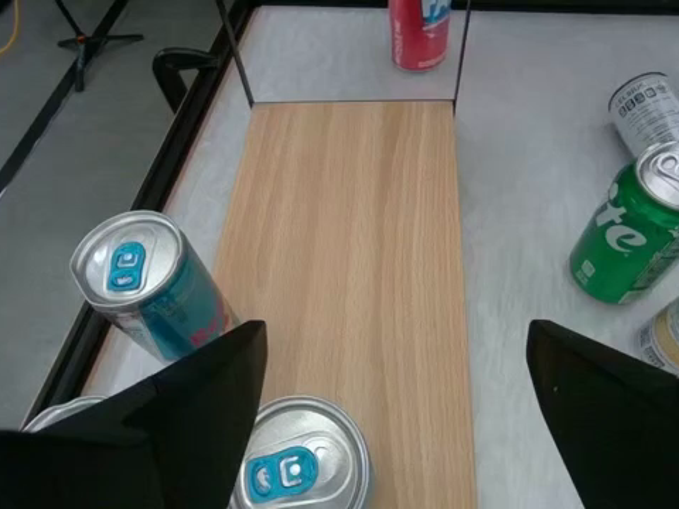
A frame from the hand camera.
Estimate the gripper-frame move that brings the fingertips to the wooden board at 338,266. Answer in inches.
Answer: 0.8 inches left; 2.8 inches down; 9.3 inches forward
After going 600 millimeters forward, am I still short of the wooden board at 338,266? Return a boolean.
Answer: False
